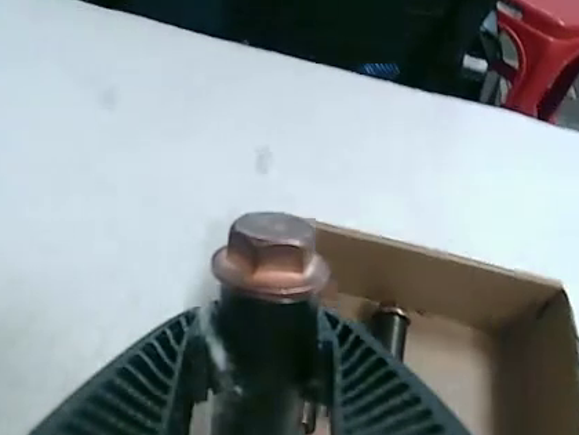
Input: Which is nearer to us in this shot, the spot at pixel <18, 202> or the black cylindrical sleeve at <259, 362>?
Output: the black cylindrical sleeve at <259, 362>
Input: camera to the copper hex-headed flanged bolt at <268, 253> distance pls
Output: 11.2 cm
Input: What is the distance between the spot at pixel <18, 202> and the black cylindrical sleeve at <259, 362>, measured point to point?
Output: 28.2 cm
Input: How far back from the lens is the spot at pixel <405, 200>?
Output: 41.8 cm
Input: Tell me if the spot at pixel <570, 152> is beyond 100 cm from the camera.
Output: no
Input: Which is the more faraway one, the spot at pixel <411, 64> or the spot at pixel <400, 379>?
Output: the spot at pixel <411, 64>
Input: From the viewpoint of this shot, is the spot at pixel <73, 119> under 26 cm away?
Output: no
